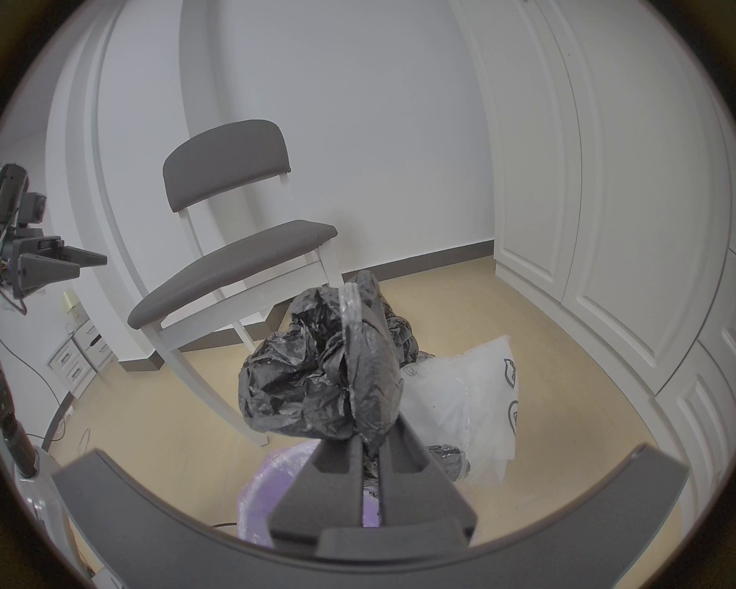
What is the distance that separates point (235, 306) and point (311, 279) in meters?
0.13

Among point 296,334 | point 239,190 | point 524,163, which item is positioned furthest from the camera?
point 239,190

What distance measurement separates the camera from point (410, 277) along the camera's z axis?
1.01 meters

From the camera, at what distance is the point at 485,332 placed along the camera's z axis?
587 mm

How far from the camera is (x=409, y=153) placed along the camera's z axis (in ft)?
2.46

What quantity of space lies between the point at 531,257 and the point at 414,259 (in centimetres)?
54.8

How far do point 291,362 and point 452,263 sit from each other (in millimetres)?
1100

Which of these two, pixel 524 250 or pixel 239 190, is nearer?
pixel 524 250

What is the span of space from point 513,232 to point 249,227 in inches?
43.77

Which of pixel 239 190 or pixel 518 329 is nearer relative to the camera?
pixel 518 329

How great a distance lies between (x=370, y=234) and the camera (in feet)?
3.02

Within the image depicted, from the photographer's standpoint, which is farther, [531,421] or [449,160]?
[449,160]

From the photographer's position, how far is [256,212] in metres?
0.81

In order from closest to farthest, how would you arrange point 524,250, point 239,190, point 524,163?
point 524,163 < point 524,250 < point 239,190

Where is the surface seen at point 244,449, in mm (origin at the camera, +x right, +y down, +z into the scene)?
(-337, 420, 404)

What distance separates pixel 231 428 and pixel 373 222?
0.97 m

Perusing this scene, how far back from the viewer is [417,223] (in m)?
0.91

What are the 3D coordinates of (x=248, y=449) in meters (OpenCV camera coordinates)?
(-0.324, 0.418, 0.404)

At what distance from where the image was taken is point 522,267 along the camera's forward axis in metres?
0.63

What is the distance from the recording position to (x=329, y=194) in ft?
2.68

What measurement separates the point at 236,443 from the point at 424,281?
0.97 m

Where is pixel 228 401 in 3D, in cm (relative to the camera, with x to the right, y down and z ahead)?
(-48.6, 36.9, 55.6)

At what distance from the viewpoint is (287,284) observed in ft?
0.98
